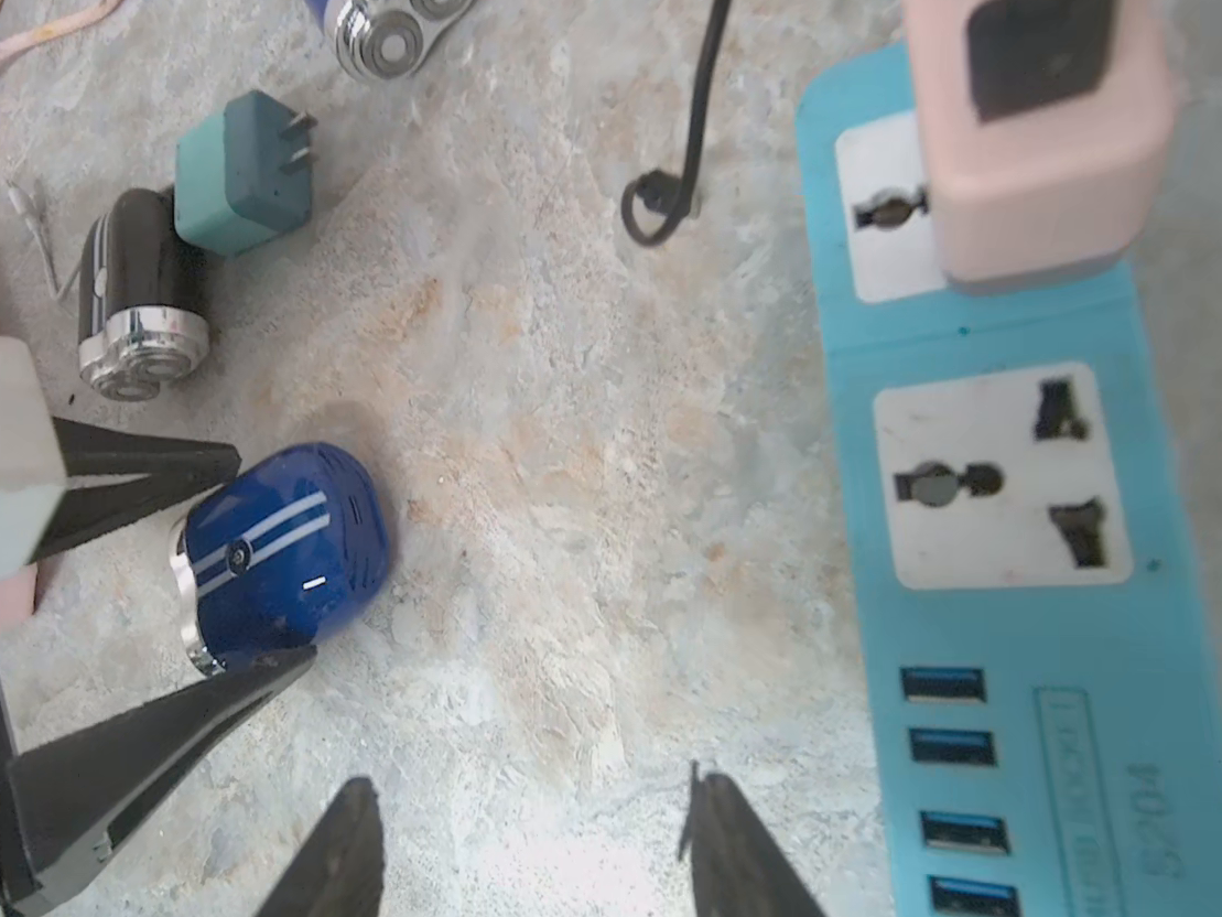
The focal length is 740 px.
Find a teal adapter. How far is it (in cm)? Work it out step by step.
Position in the image: (233, 184)
Endpoints: (176, 173), (311, 175)
Size in pixels = √((311 - 176)² + (175 - 173)²) = 135 px
True size ≈ 5.1 cm
Depth = focal length × true size / size in pixels = 740 × 5.1 / 135 = 28.0 cm
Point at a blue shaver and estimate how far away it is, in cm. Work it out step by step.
Position in the image: (285, 553)
Endpoints: (180, 584), (385, 518)
Size in pixels = √((385 - 180)² + (584 - 518)²) = 215 px
True size ≈ 6.6 cm
Depth = focal length × true size / size in pixels = 740 × 6.6 / 215 = 22.7 cm
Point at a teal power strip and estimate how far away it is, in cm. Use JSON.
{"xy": [1029, 602], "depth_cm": 12.5}
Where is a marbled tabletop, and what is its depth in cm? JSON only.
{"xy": [595, 392], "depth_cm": 20.4}
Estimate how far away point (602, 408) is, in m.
0.203
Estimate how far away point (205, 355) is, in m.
0.283
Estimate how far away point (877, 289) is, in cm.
14.2
